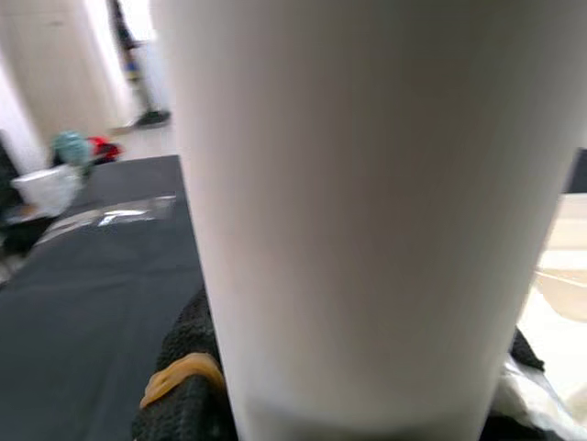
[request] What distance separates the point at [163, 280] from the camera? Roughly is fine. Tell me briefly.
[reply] The distance between the lens and the point at [163, 280] is 38 cm.
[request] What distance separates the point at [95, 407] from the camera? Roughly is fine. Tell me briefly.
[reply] The distance between the lens and the point at [95, 407] is 26 cm.
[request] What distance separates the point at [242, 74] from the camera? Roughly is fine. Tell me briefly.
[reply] The distance between the lens and the point at [242, 74] is 4 cm.
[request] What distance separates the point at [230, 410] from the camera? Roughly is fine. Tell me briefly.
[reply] The distance between the lens and the point at [230, 410] is 6 cm.
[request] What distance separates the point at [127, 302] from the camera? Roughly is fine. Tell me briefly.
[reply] The distance between the lens and the point at [127, 302] is 35 cm.
